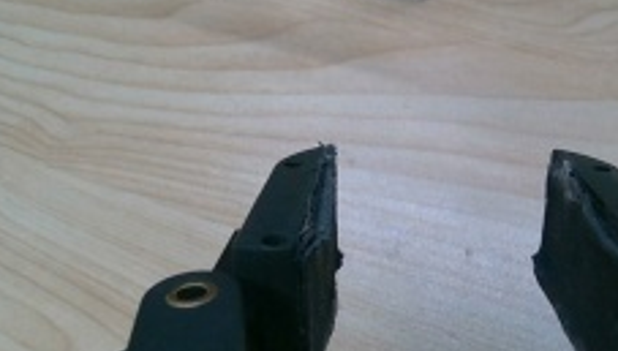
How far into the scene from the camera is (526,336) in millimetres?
134

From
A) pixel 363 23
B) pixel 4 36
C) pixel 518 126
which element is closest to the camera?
pixel 518 126

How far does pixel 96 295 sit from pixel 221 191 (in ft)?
0.147

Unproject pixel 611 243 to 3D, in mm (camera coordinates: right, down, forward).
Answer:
(41, 9, 75)

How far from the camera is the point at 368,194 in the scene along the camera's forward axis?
168 millimetres

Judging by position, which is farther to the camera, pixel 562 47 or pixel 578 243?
pixel 562 47

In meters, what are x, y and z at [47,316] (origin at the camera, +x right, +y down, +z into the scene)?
(-0.072, 0.040, 0.177)

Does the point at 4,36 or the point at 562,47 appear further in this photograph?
the point at 4,36

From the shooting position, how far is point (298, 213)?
8.5 cm

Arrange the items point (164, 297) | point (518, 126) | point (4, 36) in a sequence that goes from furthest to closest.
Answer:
point (4, 36), point (518, 126), point (164, 297)

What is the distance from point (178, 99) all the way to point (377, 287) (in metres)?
0.104

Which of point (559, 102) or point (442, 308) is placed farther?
point (559, 102)

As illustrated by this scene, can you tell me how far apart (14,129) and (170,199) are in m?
0.078

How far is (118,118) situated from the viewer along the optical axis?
216mm

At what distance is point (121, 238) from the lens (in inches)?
7.30

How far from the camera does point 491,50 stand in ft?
0.608

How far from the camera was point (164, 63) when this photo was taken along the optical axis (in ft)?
0.741

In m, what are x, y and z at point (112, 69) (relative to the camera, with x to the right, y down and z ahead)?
(-0.072, -0.040, 0.232)

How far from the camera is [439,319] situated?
0.466 feet

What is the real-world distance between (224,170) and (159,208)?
2.3cm

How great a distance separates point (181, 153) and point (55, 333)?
63mm

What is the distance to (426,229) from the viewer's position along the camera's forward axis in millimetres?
157

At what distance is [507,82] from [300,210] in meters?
0.115
